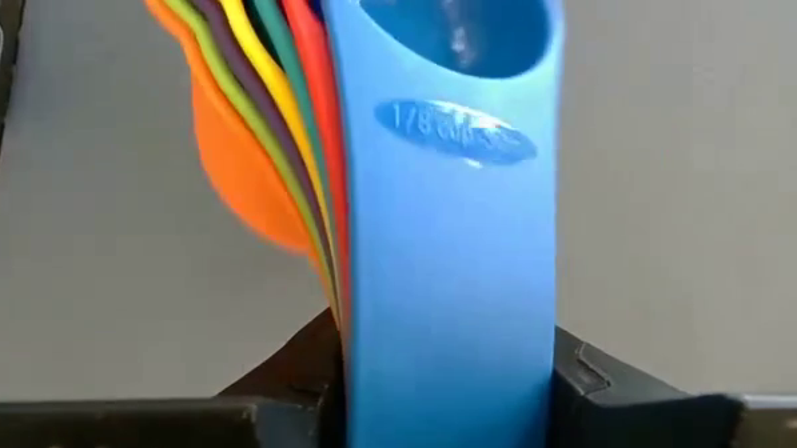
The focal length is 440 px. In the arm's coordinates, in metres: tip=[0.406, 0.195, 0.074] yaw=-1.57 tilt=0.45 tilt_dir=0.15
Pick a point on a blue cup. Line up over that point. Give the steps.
Blue cup: pixel (450, 200)
Where the gripper would land: (433, 315)
Offset right in the picture: about 0.001 m
Offset up in the picture: about 0.020 m
Picture right, in the arm's axes = (cos(yaw), sin(yaw)) = (cos(-1.57), sin(-1.57)) = (0.001, -1.000)
Picture up, in the arm's axes = (-sin(yaw), cos(yaw)) = (1.000, 0.001)
Move = offset right * picture right + offset up * picture up = 0.001 * (0.001, -1.000) + 0.020 * (1.000, 0.001) = (0.020, -0.001) m
Target = tip + move = (0.406, 0.195) + (0.020, -0.001) = (0.426, 0.194) m
Length of the move = sqrt(0.020^2 + (-0.001)^2) = 0.02002 m
Lined up before moving (within 0.02 m)? 0.02002 >= 0.02, so no
